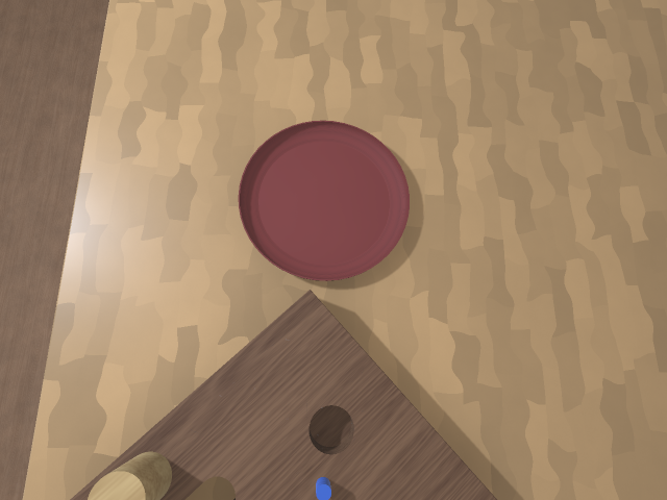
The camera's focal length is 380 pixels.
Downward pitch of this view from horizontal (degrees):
75 degrees
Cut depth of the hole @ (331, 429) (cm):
1.8 cm
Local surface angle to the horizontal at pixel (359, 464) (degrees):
0 degrees
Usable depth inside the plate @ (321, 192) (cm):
0.9 cm
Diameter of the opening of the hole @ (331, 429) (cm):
2.8 cm
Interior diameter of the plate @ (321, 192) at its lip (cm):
13.0 cm
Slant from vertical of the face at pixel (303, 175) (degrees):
90 degrees
